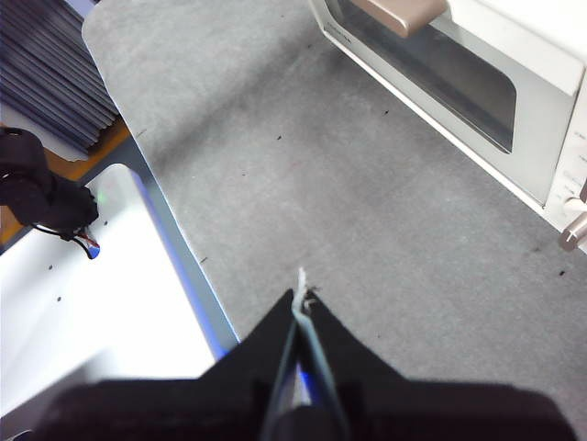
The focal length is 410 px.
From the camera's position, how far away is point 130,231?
0.498m

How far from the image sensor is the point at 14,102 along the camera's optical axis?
1456 mm

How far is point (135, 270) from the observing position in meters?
0.474

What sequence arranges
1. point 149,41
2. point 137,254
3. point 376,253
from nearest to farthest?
point 376,253 → point 137,254 → point 149,41

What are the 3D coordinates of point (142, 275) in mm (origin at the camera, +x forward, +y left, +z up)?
(468, 178, -63)

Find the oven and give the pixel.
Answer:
(476, 83)

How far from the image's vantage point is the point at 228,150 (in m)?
0.490

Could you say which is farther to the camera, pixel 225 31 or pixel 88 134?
pixel 88 134

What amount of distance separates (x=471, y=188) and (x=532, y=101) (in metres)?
0.157

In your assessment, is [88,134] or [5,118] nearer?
[5,118]

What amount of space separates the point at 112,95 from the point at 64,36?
3.586ft

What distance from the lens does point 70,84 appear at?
1.556 meters

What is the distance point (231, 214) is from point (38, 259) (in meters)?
0.283

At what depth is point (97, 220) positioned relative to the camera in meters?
0.525

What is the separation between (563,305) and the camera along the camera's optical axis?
0.310 meters

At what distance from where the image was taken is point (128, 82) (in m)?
0.609

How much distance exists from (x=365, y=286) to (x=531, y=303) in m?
0.130

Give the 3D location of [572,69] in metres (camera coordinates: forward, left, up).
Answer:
(0.173, -0.113, 0.062)
